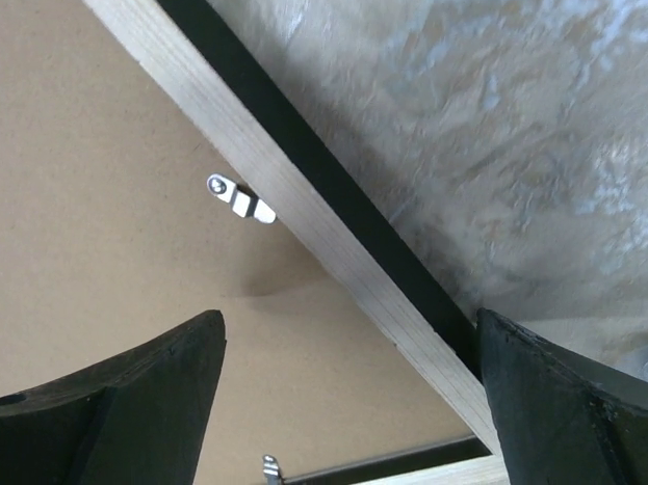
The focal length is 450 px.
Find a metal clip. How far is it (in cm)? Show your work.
Position in the image: (247, 205)
Opposite edges: (209, 178), (271, 222)
Span in the image = √((271 − 209)² + (222 − 178)²) = 76 px
Physical span ≈ 2.4 cm
Depth = focal length × physical span ÷ span in the image = 450 × 2.4 ÷ 76 = 14.2 cm
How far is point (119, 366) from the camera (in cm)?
9.2
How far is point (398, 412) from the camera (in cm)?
18.5
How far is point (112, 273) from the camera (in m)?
0.181
